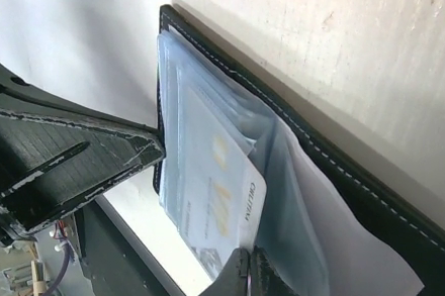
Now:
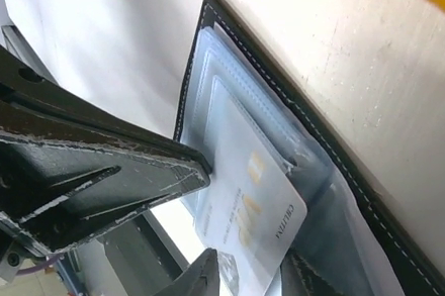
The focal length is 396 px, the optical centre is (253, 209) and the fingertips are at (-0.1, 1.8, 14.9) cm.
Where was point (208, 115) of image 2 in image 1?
[178, 109]
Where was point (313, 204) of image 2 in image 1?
[266, 170]
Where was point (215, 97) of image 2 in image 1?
[181, 88]
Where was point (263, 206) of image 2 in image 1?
[231, 190]
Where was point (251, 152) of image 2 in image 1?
[213, 135]
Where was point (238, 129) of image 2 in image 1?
[200, 116]
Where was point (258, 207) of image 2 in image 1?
[227, 192]
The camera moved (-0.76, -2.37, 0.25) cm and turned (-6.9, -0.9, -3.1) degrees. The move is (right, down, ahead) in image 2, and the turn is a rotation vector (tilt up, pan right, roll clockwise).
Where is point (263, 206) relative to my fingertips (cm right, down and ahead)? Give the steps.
In image 1: (231, 190)
Lens distortion: small
Corrected for the turn = (231, 190) rotated by (6.9, 0.9, 3.1) degrees = (239, 141)
Shift in y = 141 - 206 = -65 px
Pixels from centre = 141 - 209 = -68 px
Depth = (focal length · move down - pixels from centre · move ahead) / shift = (396 · (-2.37) - (-68) · 0.25) / (-65) = (-938.52 - (-17)) / (-65) = -921.52 / (-65) = 14.2 cm
Right of the camera = (x - centre x) · depth / focal length = (263 - 253) · 14.2 / 396 = 0.4 cm
Down from the camera = (y - centre y) · depth / focal length = (206 - 209) · 14.2 / 396 = -0.1 cm
From the fingertips = (right, down, depth) - fingertips = (0.4, -0.1, 14.2) - (-0.1, 1.8, 14.9) = (0.5, -1.9, -0.7) cm
Would the fingertips close on that exact spot? maybe
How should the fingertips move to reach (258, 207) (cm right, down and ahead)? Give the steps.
In image 1: (227, 192)
Lens distortion: small
Corrected for the turn = (227, 192) rotated by (6.9, 0.9, 3.1) degrees = (235, 143)
Shift in y = 143 - 207 = -64 px
Pixels from centre = 143 - 209 = -66 px
Depth = (focal length · move down - pixels from centre · move ahead) / shift = (396 · (-2.37) - (-66) · 0.25) / (-64) = (-938.52 - (-16.5)) / (-64) = -922.02 / (-64) = 14.4 cm
Right of the camera = (x - centre x) · depth / focal length = (258 - 253) · 14.4 / 396 = 0.2 cm
Down from the camera = (y - centre y) · depth / focal length = (207 - 209) · 14.4 / 396 = -0.1 cm
From the fingertips = (right, down, depth) - fingertips = (0.2, -0.1, 14.4) - (-0.1, 1.8, 14.9) = (0.3, -1.9, -0.5) cm
Would the fingertips close on that exact spot? maybe
